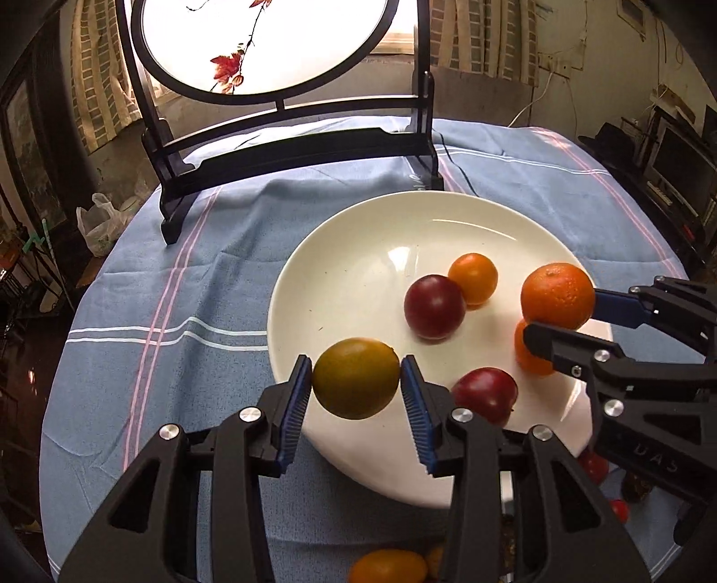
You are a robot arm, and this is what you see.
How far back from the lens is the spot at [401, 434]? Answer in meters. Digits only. 0.146
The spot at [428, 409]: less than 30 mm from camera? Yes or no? no
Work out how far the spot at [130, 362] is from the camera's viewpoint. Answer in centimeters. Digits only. 18.4
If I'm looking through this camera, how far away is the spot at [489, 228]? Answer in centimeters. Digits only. 23.5
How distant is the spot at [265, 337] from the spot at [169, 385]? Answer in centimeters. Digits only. 8.5
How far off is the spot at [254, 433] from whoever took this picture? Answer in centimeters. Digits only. 7.1
